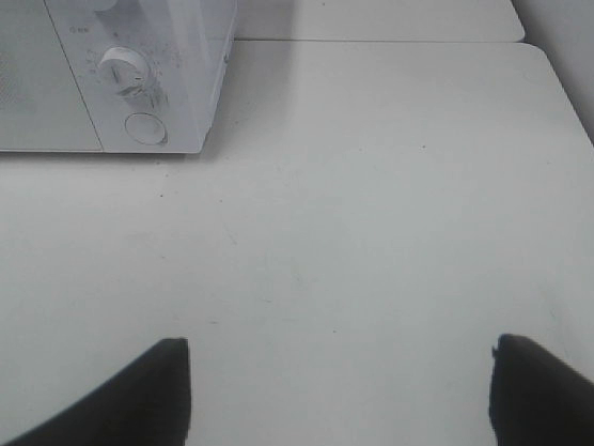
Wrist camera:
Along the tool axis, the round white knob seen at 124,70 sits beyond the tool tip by 35.0 centimetres.
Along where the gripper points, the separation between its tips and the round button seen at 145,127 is 39.6 centimetres.
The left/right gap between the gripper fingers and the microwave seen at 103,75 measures 18.5 centimetres left.
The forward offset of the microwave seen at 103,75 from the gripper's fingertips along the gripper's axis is 35.3 centimetres.
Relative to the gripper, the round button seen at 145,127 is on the left.
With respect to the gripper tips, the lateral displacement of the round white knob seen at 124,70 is 16.6 centimetres left.
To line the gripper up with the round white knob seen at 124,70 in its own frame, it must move 4.2 centimetres up.
